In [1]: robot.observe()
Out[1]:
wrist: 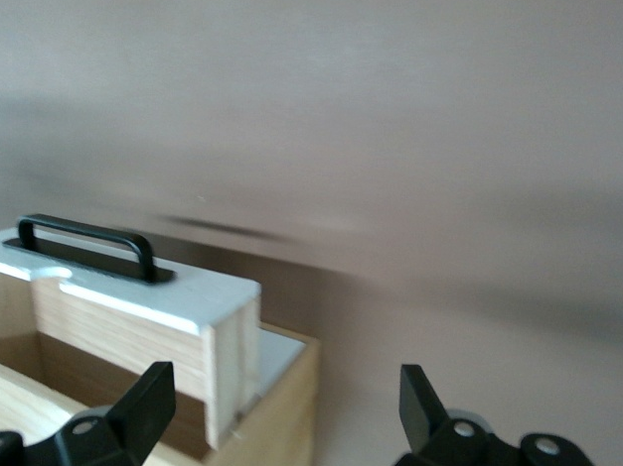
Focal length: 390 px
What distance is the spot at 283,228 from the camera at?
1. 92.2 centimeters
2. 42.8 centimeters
2
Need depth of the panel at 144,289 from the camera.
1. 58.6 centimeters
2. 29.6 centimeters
2
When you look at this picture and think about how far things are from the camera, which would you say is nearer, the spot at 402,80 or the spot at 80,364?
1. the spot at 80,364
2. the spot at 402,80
2
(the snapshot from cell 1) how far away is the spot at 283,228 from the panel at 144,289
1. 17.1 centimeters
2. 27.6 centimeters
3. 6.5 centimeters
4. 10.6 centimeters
1
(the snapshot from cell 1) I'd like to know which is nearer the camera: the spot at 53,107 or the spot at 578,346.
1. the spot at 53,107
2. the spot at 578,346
2
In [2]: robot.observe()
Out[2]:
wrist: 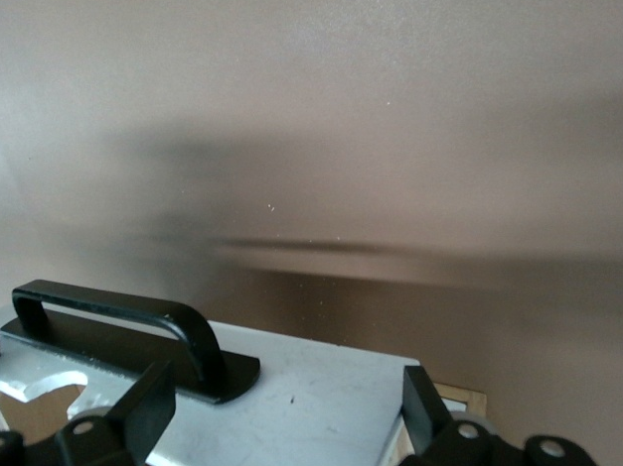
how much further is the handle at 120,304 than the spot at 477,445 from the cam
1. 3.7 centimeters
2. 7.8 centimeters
2
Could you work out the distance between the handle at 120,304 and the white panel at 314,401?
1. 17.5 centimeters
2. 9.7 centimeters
2
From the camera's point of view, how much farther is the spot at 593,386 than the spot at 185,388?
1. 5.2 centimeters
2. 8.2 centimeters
2
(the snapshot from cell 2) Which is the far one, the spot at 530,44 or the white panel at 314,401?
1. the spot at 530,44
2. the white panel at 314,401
1
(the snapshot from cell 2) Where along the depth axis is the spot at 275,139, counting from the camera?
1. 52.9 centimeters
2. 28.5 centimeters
2
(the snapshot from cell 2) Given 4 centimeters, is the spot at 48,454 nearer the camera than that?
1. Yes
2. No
2
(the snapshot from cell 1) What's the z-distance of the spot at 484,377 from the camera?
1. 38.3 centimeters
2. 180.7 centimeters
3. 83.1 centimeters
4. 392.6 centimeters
1
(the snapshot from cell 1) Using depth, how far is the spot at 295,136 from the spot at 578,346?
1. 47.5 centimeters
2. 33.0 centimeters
2
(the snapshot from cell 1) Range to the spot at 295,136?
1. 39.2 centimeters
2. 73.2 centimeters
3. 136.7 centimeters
1
